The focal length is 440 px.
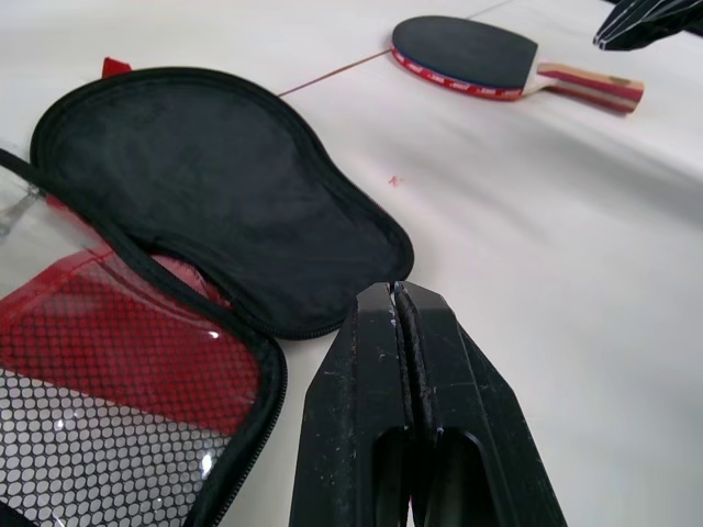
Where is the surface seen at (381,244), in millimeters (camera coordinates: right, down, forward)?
(18, -12, 250)

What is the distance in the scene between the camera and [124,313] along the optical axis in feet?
0.642

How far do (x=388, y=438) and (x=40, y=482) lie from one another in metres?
0.151

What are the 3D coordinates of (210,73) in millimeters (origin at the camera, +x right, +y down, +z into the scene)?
(-107, -147, 327)

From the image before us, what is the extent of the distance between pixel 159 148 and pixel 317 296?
0.148 metres

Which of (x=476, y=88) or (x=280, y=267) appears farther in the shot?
(x=476, y=88)

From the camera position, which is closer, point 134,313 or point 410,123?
point 134,313

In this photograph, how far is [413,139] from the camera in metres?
0.323

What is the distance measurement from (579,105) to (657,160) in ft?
0.281

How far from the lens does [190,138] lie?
28.6 centimetres

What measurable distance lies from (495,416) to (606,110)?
43.6cm

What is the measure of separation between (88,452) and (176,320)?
6.4 cm

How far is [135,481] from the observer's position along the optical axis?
153 mm

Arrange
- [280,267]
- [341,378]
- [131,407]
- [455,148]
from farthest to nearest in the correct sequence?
[455,148] → [280,267] → [131,407] → [341,378]

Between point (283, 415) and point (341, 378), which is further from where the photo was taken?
point (283, 415)

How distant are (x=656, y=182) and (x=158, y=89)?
0.385 metres

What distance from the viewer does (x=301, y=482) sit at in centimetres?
5.8

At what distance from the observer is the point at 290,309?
0.217 metres

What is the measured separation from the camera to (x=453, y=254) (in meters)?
0.257

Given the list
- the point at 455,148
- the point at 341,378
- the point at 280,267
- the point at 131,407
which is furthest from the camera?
the point at 455,148

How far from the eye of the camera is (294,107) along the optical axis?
32.8 cm

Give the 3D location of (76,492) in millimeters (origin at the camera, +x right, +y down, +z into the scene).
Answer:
(-94, 78, 147)

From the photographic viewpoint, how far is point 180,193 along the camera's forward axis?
0.253 metres
